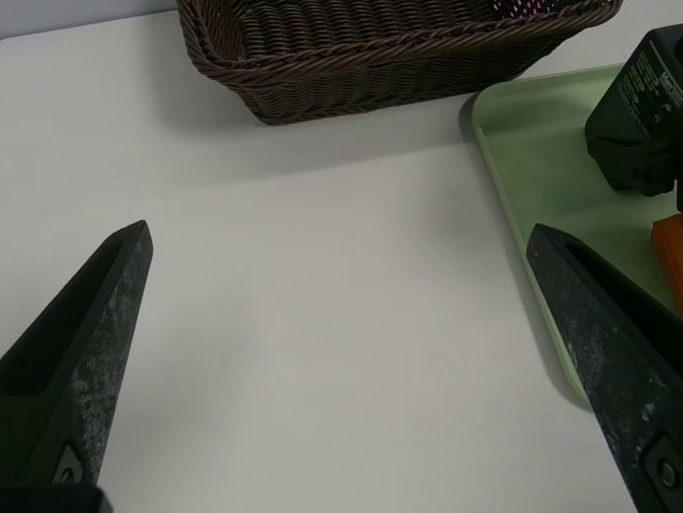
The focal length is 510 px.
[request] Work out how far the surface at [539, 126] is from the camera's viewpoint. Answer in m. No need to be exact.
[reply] 0.42 metres from the camera.
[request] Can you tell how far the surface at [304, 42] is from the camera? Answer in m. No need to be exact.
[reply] I'd estimate 0.45 metres.
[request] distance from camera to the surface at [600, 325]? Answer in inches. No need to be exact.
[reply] 4 inches from the camera.
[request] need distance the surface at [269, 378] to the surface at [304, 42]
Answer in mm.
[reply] That's roughly 293 millimetres.
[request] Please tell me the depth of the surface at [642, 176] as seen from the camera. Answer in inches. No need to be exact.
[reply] 12 inches, roughly.
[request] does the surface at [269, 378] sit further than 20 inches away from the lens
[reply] no
